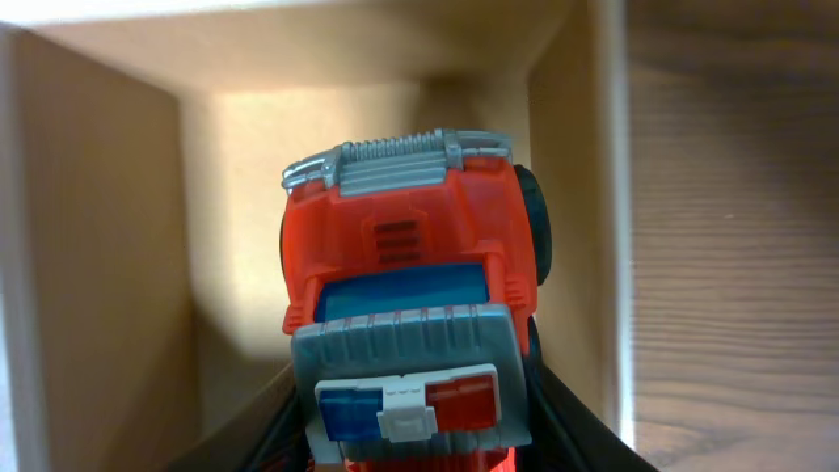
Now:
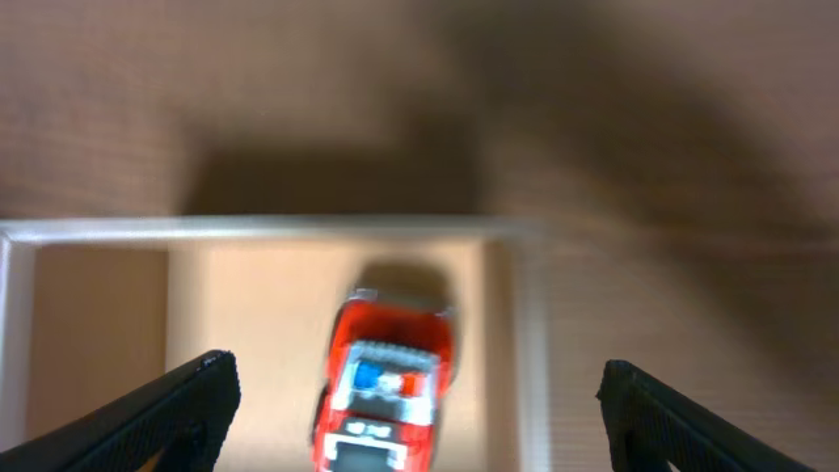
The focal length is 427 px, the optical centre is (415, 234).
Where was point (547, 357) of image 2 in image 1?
[625, 202]
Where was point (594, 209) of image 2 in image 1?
[689, 21]
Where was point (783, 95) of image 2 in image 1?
out of view
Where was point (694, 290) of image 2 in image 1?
[815, 117]
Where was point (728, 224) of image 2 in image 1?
out of view
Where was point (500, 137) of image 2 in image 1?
out of view
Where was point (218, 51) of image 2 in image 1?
out of view
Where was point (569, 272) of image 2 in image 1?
[655, 101]
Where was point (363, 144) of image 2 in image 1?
out of view
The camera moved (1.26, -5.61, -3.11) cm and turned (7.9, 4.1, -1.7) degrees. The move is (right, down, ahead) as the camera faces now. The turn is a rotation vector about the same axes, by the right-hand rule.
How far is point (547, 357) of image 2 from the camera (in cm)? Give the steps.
Match in image 1: (625, 202)
Lens distortion: small
With the camera's turn undone = (625, 202) rotated by (-7.9, -4.1, 1.7) degrees = (588, 267)
Shift in y = 267 - 357 = -90 px
Pixels from centre = 267 - 234 = 33 px
Depth = (focal length * move down - pixels from centre * move ahead) / shift = (427 * (-5.61) - 33 * (-3.11)) / (-90) = (-2395.47 - (-102.63)) / (-90) = -2292.84 / (-90) = 25.5 cm
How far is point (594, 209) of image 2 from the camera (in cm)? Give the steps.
Match in image 1: (689, 21)
Lens distortion: small
With the camera's turn undone = (689, 21) rotated by (-7.9, -4.1, 1.7) degrees = (639, 104)
Shift in y = 104 - 209 = -105 px
Pixels from centre = 104 - 234 = -130 px
Depth = (focal length * move down - pixels from centre * move ahead) / shift = (427 * (-5.61) - (-130) * (-3.11)) / (-105) = (-2395.47 - 404.3) / (-105) = -2799.77 / (-105) = 26.7 cm
